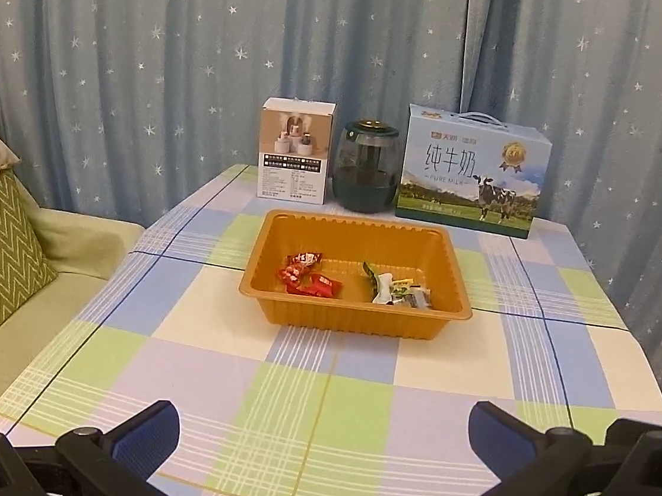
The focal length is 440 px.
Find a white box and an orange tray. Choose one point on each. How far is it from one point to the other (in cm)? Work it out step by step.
White box: pixel (294, 129), depth ≈ 78.9 cm
Orange tray: pixel (403, 249), depth ≈ 67.4 cm
Offset in the image plane ≈ 30.0 cm
Depth offset = 78.9 - 67.4 = 11.5 cm
Straight-line distance = √(offset in the image plane² + depth offset²) = √(30.0² + 11.5²) = 32.1 cm
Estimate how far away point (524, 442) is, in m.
0.098
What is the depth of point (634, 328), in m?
1.182
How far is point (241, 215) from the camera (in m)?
0.800
